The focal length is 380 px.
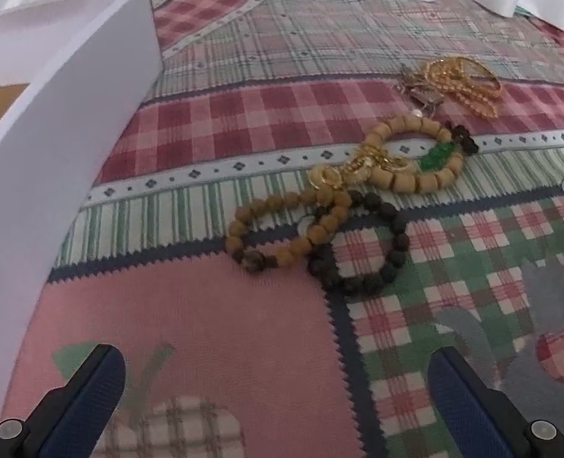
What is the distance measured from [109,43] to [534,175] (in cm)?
37.1

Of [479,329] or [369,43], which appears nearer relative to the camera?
[479,329]

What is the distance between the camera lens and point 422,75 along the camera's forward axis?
0.352 m

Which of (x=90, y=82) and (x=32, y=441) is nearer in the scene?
(x=32, y=441)

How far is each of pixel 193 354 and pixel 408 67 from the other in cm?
34.6

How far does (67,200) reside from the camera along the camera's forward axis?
0.237 m

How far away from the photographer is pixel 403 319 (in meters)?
0.212

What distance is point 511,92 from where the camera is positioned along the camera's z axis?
0.351 m

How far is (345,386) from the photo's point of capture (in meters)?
0.189

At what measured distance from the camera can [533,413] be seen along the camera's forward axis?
172mm

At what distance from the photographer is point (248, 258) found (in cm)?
22.8

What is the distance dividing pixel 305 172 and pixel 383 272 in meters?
0.095

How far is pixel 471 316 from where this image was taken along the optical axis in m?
0.212

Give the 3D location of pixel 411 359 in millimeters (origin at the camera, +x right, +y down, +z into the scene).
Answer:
(74, 74, 198)

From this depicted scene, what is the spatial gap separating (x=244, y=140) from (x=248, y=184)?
1.80 inches

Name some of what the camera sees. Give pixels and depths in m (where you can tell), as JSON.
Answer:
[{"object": "black bead bracelet", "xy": [367, 248]}, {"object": "green charm", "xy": [439, 157], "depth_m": 0.279}, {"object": "brown wooden bead bracelet", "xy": [277, 229]}]

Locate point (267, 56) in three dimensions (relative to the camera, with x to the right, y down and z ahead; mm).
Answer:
(-15, -179, 364)

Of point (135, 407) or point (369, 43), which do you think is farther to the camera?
point (369, 43)
